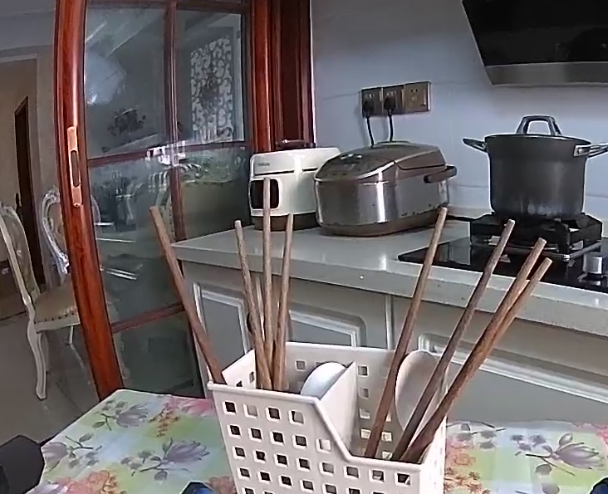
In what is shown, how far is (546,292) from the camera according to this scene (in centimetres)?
65.8

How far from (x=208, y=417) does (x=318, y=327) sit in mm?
480

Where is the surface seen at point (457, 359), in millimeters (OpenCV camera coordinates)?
(251, 182, 801)

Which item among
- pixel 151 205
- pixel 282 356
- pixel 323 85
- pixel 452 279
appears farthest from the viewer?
pixel 323 85

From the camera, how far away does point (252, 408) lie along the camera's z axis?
0.326 m

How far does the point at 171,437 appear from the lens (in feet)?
1.806

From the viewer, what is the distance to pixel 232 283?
4.137 feet

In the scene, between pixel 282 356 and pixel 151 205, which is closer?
pixel 282 356

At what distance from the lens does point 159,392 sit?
1.639 metres

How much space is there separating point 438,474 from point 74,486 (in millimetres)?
380

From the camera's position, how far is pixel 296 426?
0.309 meters

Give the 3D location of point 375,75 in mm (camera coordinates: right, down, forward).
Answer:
(204, -546, 1553)

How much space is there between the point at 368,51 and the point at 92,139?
2.872 feet

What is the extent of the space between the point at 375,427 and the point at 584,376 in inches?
17.95

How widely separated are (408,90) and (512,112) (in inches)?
13.74

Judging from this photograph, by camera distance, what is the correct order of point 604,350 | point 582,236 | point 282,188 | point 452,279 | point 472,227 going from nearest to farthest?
point 604,350
point 452,279
point 582,236
point 472,227
point 282,188

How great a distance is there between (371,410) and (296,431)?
0.084 meters

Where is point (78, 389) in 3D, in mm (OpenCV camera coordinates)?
(-1264, 705, 2549)

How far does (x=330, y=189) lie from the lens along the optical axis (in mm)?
1230

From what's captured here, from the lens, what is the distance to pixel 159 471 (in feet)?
1.583

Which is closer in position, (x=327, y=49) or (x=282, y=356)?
(x=282, y=356)

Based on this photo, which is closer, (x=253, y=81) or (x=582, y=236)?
(x=582, y=236)

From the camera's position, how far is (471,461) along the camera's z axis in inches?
17.38
